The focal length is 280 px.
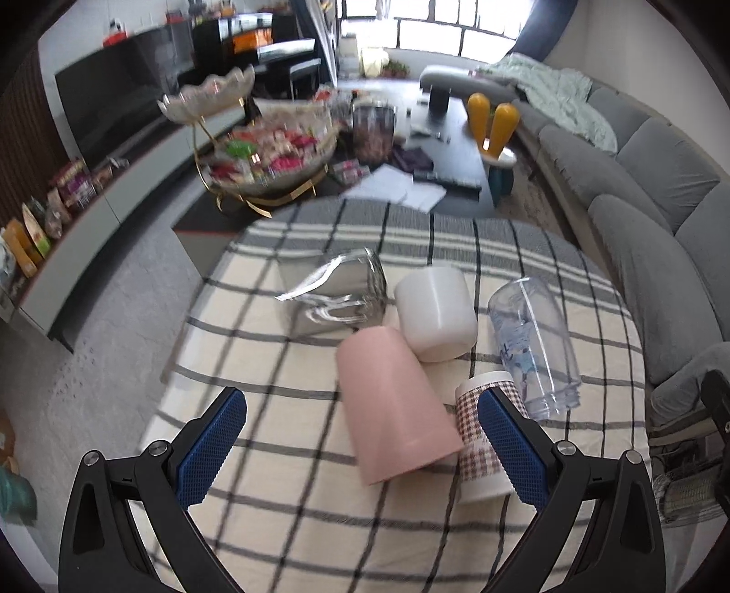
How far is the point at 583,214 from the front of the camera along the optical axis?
2.644 ft

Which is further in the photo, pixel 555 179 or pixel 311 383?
pixel 555 179

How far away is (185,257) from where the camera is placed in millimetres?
1029

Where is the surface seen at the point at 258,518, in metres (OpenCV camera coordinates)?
(-0.085, 0.173, 0.174)

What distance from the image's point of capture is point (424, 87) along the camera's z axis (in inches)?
66.08

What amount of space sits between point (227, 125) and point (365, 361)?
2122 mm

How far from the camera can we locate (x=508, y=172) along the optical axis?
112.0cm

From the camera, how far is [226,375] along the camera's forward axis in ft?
0.801

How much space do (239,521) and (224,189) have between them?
51.6 cm

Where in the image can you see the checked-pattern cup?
(481,438)

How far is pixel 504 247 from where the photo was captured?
33.2 cm

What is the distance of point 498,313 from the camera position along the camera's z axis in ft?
0.762

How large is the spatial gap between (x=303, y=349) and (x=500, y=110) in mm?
1146

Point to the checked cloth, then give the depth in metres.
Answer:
(283, 524), 0.173 metres

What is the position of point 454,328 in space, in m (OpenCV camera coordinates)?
(0.073, 0.014, 0.213)

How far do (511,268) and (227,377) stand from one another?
0.343 metres

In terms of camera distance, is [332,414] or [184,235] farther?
[184,235]

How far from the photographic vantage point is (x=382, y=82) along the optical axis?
9.570 feet

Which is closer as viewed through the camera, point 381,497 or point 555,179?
point 381,497
